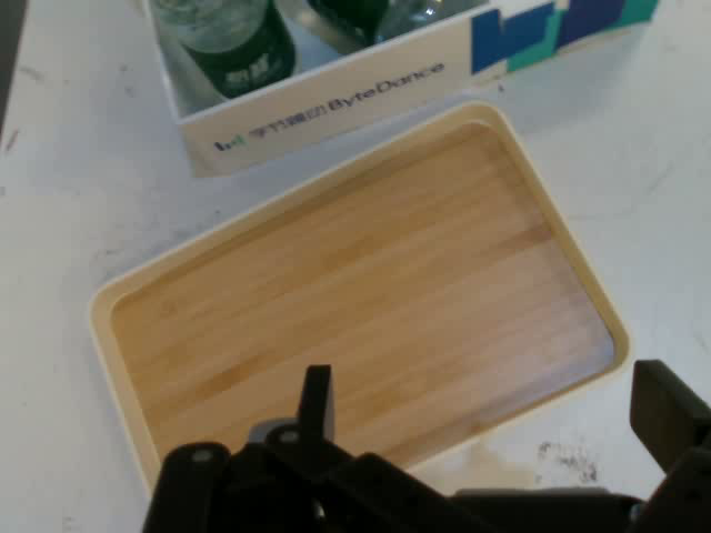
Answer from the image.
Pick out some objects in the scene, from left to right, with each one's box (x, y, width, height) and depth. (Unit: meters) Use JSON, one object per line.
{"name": "wooden tray", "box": [92, 104, 536, 381], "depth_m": 0.416}
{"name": "green plastic bottle", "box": [152, 0, 145, 98], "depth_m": 0.377}

